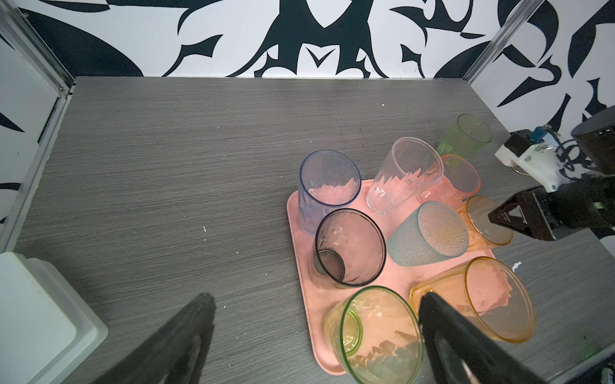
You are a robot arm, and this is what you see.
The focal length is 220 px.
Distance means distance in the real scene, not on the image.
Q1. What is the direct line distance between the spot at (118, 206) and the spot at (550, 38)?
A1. Around 1091 mm

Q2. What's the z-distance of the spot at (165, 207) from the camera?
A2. Around 365 mm

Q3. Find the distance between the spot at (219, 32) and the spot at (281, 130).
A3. Around 257 mm

